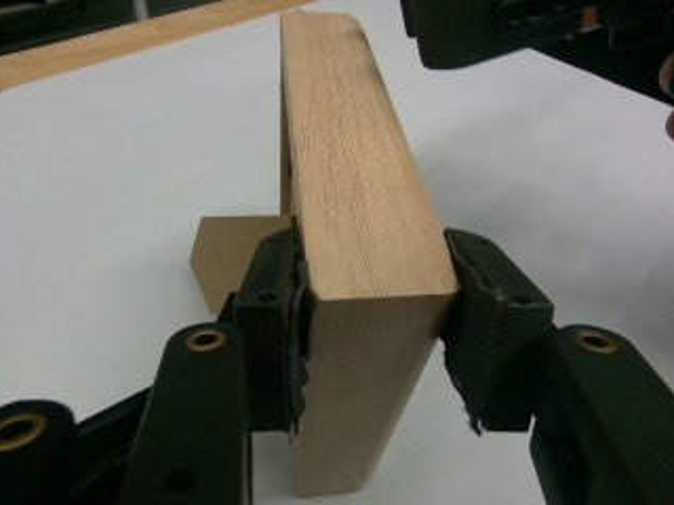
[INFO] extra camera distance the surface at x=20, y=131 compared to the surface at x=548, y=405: 226 millimetres
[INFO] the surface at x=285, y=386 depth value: 69 millimetres
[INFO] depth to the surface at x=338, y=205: 84 millimetres
